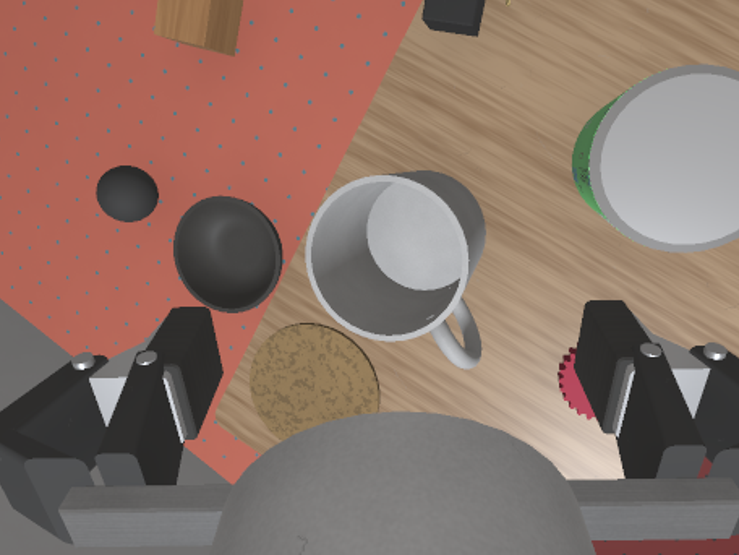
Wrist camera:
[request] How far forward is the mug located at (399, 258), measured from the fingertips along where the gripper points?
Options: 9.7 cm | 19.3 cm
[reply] 19.3 cm
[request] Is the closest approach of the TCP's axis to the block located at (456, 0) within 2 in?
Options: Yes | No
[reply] No
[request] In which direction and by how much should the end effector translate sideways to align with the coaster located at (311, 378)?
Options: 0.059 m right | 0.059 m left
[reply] 0.059 m left
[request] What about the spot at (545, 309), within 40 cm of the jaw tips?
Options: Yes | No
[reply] Yes
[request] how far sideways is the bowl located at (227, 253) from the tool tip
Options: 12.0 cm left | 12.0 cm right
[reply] 12.0 cm left
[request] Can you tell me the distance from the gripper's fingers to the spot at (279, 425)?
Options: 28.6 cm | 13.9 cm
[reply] 28.6 cm
